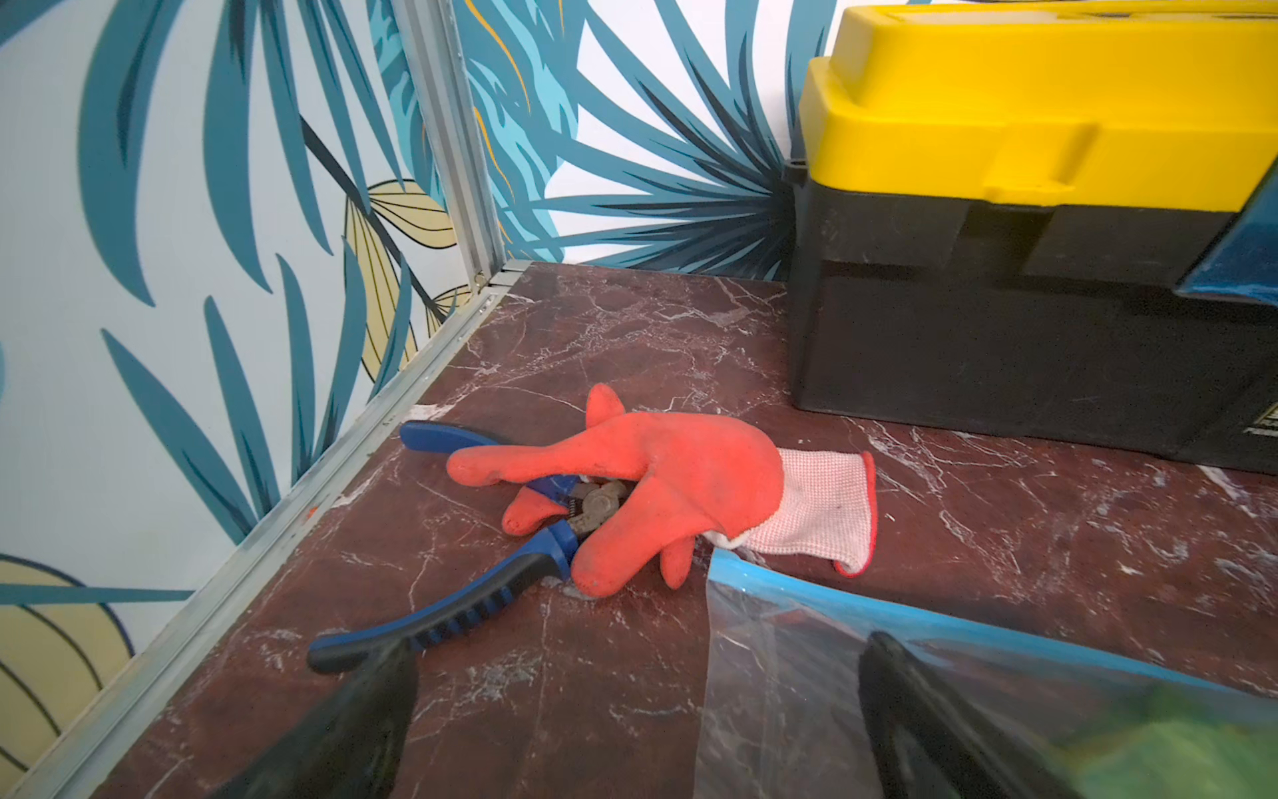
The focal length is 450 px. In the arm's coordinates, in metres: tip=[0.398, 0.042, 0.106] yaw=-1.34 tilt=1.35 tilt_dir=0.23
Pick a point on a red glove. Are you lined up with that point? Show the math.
Red glove: at (703, 461)
Going straight down, the gripper lands at: (634, 779)
Offset right in the picture: about 0.032 m
Offset up in the picture: about 0.106 m
Picture right, in the arm's axes = (cos(yaw), sin(yaw)) = (cos(-1.34), sin(-1.34)) = (0.229, -0.973)
Picture up, in the arm's axes = (-sin(yaw), cos(yaw)) = (0.973, 0.229)
Move = offset right * picture right + offset up * picture up = 0.032 * (0.229, -0.973) + 0.106 * (0.973, 0.229) = (0.110, -0.007) m
New position = tip + move = (0.398, 0.042) + (0.110, -0.007) = (0.508, 0.035) m
Distance to move = sqrt(0.110^2 + (-0.007)^2) = 0.110 m
Lined up (within 0.02 m)? 0.110 >= 0.02, so no
